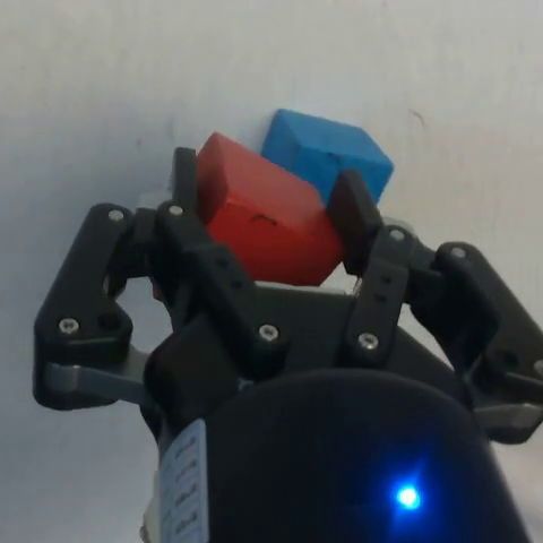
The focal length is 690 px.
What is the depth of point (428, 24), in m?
0.34
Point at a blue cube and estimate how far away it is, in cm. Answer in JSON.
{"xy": [312, 147], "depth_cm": 31.5}
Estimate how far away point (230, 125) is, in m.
0.36
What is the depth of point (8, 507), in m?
0.50
